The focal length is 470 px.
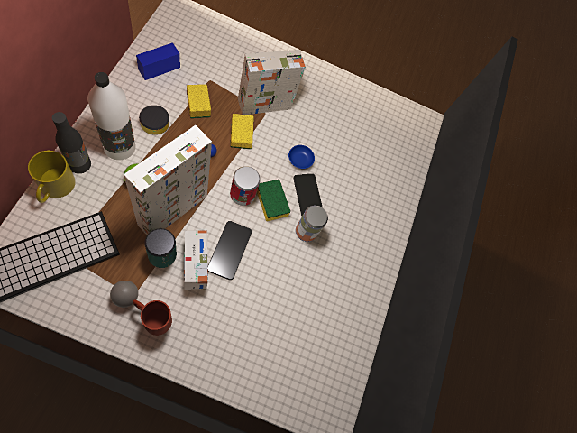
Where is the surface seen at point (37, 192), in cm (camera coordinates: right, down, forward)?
(-62.6, -6.0, 116.6)

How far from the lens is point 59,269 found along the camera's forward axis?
1170 mm

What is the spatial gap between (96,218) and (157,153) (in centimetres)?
34.0

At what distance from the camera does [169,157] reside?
1.023 meters

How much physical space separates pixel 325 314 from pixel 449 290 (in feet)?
1.290

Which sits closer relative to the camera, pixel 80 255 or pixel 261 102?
pixel 80 255

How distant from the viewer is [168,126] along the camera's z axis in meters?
1.384

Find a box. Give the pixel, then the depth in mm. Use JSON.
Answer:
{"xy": [196, 260], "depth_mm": 1184}

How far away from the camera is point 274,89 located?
1380 mm

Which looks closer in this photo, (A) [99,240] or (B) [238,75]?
(A) [99,240]

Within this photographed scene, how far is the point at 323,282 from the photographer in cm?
131.2

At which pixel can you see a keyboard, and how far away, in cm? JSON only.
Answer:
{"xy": [54, 254], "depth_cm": 118.0}

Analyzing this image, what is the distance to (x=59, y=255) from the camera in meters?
1.182

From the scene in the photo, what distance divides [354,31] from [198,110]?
1560 millimetres

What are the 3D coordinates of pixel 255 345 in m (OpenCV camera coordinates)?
(-0.085, 0.333, 1.213)

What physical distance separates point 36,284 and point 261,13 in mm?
1929

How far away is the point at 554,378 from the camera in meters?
2.081

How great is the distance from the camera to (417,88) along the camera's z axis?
2552 millimetres

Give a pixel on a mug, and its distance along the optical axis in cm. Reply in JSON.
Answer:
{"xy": [50, 170], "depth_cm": 127.3}

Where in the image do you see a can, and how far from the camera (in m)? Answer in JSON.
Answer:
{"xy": [244, 185], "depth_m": 1.253}

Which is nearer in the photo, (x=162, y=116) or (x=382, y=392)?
(x=382, y=392)
